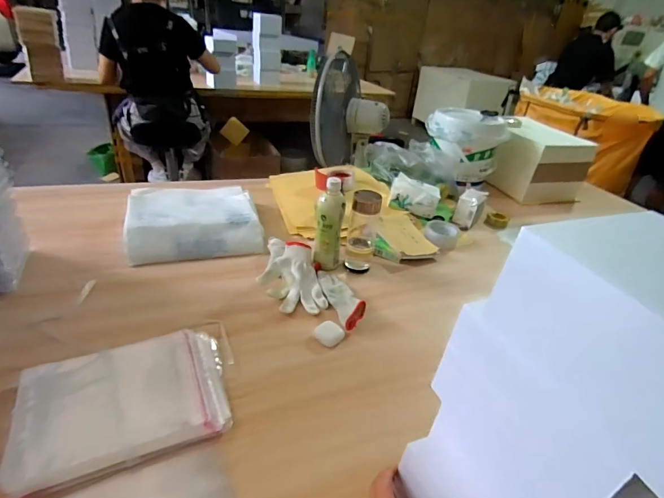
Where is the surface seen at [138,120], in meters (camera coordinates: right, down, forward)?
(-0.980, -0.649, 1.970)

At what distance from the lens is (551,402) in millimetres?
267

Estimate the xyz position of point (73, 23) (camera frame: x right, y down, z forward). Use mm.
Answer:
(-1491, -1299, 2251)

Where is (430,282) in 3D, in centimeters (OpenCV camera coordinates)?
(22.3, 7.5, 88.5)

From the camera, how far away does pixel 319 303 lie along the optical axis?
805mm

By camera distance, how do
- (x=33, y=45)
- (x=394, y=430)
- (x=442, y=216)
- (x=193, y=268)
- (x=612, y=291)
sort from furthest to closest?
(x=33, y=45)
(x=442, y=216)
(x=193, y=268)
(x=394, y=430)
(x=612, y=291)

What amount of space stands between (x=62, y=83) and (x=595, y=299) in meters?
2.63

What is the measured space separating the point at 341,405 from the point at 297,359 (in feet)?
0.35

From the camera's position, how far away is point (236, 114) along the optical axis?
2.64 m

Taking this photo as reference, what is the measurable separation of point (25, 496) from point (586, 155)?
1.69 meters

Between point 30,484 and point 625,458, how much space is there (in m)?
0.57

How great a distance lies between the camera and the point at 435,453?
39.2 cm

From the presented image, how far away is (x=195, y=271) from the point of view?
875 millimetres

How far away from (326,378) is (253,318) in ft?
0.61

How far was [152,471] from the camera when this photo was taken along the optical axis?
19.78 inches

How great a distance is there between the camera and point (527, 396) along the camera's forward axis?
0.28m

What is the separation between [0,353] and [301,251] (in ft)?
1.79

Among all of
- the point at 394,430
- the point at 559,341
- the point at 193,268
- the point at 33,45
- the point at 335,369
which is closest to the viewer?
the point at 559,341

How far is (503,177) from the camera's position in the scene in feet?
4.55

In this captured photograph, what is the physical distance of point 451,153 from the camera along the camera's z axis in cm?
133.3

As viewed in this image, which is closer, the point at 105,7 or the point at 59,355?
the point at 59,355

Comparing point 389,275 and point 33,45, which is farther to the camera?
point 33,45
